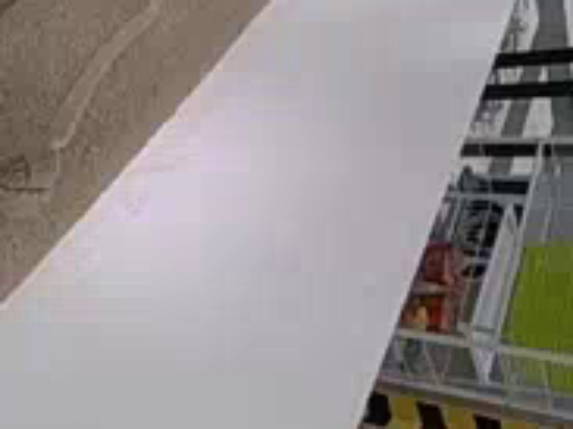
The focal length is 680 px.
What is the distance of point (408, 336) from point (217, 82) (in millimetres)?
1383

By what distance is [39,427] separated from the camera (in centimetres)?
31.4

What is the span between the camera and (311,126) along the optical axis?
52.2 cm

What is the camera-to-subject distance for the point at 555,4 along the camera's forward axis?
5.528 m

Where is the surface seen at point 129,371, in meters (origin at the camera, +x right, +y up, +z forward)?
(-0.086, -0.085, 0.366)

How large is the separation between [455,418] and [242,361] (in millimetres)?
1992

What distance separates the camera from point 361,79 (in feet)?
1.945

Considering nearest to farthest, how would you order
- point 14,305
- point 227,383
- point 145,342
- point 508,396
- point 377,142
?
1. point 14,305
2. point 145,342
3. point 227,383
4. point 377,142
5. point 508,396

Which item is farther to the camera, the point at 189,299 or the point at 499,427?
the point at 499,427

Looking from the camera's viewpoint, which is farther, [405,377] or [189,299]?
[405,377]

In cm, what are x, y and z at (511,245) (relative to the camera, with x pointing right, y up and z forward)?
(74.3, -10.3, 234.8)

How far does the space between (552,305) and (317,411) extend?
125.8cm

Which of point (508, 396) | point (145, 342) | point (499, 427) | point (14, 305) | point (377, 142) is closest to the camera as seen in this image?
point (14, 305)

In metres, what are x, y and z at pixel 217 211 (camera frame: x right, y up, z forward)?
(-0.044, 0.002, 0.425)

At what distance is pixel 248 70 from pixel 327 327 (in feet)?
0.732

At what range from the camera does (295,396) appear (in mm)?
522

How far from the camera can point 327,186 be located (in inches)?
21.50

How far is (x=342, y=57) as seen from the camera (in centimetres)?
56.1

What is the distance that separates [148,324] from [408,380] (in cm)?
164.3

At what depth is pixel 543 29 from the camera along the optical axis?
520.6 cm

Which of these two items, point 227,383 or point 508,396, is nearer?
point 227,383

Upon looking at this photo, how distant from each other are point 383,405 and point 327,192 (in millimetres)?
2006

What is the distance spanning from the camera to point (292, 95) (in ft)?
1.626
